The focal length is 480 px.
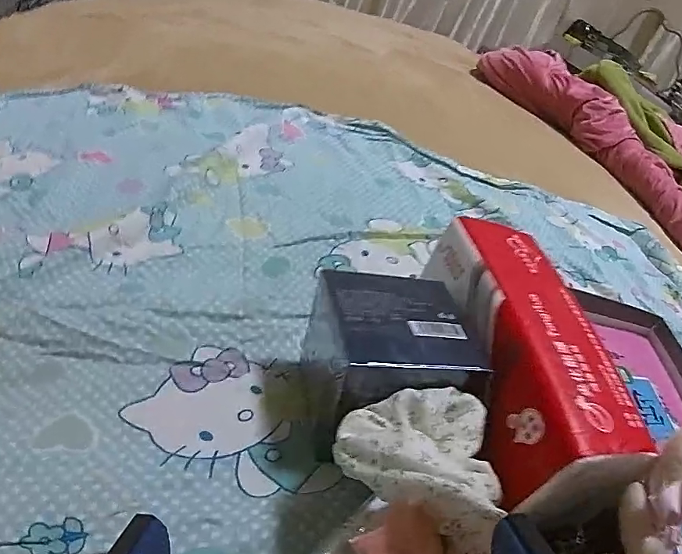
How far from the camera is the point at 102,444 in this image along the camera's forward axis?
19.3 cm

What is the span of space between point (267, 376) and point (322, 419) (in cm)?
4.9

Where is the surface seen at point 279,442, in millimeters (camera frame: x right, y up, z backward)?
(-31, -83, -232)

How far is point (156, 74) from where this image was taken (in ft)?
1.812

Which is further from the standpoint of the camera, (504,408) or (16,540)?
(504,408)

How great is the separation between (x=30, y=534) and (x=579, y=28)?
3.679m

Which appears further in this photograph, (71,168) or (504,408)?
(71,168)

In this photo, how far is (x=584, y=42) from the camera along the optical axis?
2.718m

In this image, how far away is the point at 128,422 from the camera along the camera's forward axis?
208 mm

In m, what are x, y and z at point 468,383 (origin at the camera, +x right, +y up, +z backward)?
(0.061, -0.049, -0.221)

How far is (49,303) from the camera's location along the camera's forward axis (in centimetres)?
24.5

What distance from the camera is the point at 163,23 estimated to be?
2.562ft

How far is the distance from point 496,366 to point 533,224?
14.58 inches

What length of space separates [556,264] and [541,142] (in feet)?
1.655

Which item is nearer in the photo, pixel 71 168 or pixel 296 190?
pixel 71 168

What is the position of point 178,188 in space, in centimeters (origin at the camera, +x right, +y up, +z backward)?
(-12.9, 7.7, -37.3)

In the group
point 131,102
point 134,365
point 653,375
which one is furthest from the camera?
point 131,102

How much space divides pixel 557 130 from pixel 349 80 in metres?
0.595

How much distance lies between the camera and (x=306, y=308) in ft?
1.041

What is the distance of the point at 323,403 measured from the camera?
23.2 centimetres

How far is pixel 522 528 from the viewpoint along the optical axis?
0.094m

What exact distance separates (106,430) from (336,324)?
121 millimetres

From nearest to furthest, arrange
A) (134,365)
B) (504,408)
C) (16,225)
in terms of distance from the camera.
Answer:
1. (504,408)
2. (134,365)
3. (16,225)
